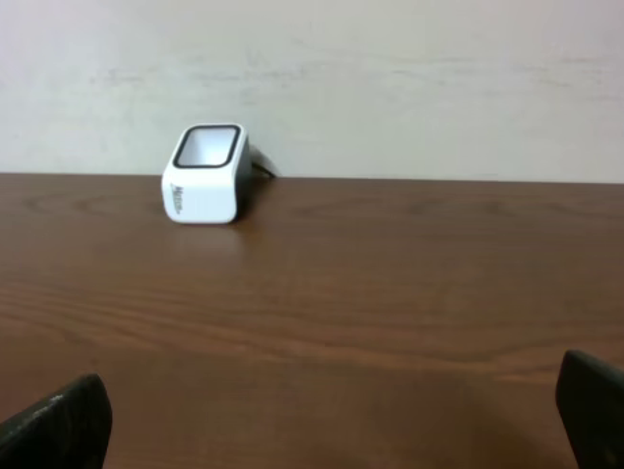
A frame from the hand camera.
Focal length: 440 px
- how far is the scanner seen at [207, 172] in front of gripper along the direction its pointing
A rough figure will do.
- The approach depth from the fingertips to the scanner seen at [207, 172] is about 404 mm.
- How far does the scanner seen at [207, 172] sit to either side of the jaws? A rough figure will do.
- Measured sideways from the fingers, the position of the scanner seen at [207, 172] is 129 mm to the left.
